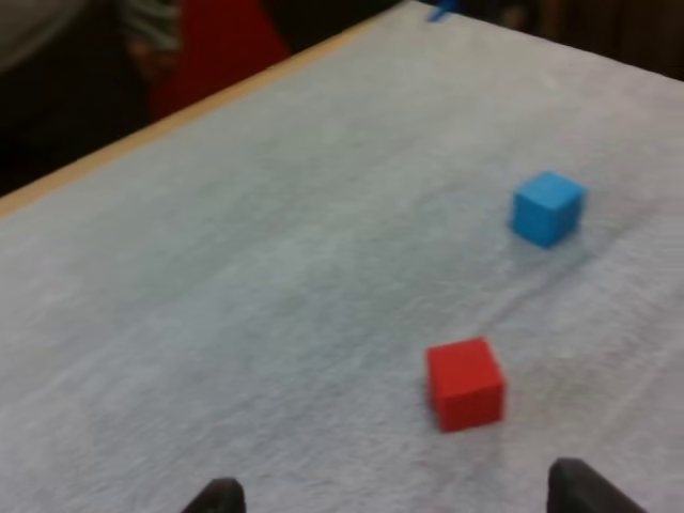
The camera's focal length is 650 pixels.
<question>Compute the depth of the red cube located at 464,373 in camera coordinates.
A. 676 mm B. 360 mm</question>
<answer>B</answer>
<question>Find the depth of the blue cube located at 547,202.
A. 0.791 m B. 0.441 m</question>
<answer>B</answer>
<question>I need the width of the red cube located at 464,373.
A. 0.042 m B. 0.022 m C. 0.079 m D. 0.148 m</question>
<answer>A</answer>
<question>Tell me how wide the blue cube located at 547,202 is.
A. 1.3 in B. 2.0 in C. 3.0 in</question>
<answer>B</answer>
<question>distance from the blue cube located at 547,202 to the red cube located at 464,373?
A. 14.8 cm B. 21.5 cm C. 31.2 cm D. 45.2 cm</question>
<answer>A</answer>
